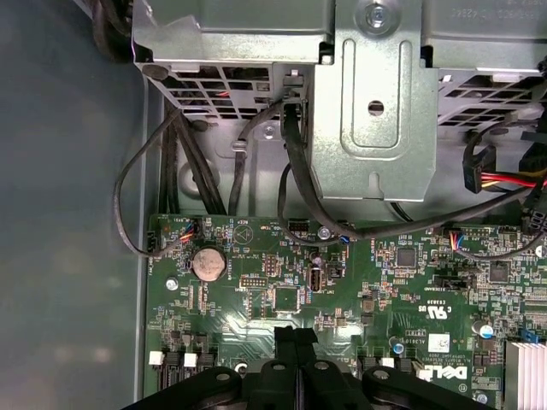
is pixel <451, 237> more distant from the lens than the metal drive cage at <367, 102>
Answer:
yes
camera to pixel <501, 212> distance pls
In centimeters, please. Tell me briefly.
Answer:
Measured from the camera, pixel <501, 212> is 22.2 centimeters away.
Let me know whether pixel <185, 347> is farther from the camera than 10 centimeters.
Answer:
yes
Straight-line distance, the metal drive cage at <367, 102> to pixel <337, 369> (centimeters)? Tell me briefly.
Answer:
The distance of the metal drive cage at <367, 102> from pixel <337, 369> is about 9.6 centimeters.
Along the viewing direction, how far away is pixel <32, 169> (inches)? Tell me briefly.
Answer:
The camera is separated from pixel <32, 169> by 4.5 inches.
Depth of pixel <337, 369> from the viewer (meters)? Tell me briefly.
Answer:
In camera coordinates, pixel <337, 369> has a depth of 0.107 meters.
